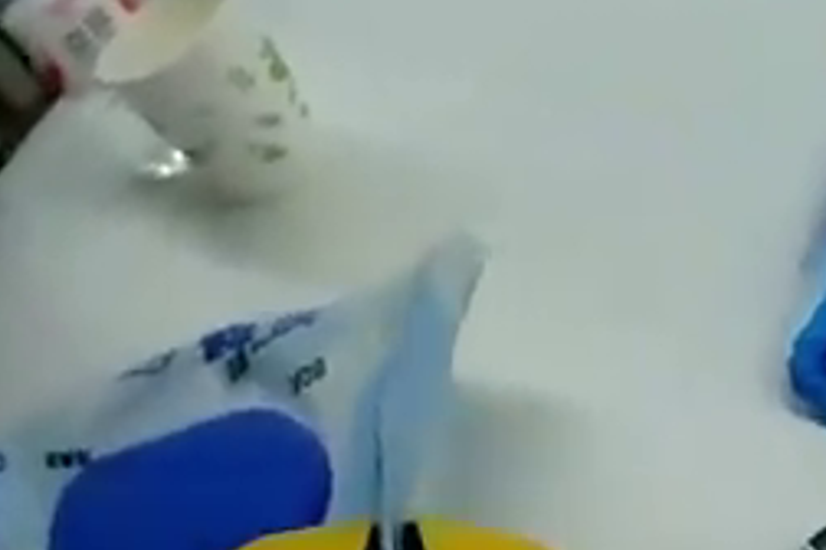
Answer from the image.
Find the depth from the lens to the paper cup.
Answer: Maybe 242 millimetres.
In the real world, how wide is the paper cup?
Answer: Best guess: 54 millimetres.
